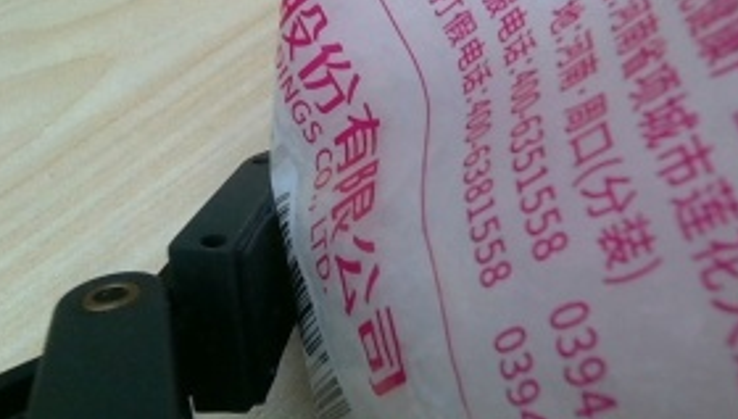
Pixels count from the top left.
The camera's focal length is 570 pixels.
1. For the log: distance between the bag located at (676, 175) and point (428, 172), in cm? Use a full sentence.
distance from the bag located at (676, 175) to point (428, 172) is roughly 2.9 centimetres
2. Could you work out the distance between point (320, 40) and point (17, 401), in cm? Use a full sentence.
Between point (320, 40) and point (17, 401), the distance is 5.7 centimetres.
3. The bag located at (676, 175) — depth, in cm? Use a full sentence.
The range from the camera to the bag located at (676, 175) is 4.6 centimetres.
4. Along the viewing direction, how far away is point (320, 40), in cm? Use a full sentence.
Point (320, 40) is at a depth of 8.1 centimetres.
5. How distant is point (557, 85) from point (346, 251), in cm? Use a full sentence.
The segment joining point (346, 251) and point (557, 85) has a length of 3.3 centimetres.
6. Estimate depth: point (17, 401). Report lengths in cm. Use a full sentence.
Looking through the camera, point (17, 401) is about 7.1 centimetres away.
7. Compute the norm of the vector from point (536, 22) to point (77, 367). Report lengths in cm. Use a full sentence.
Measured point to point, point (536, 22) and point (77, 367) are 6.3 centimetres apart.
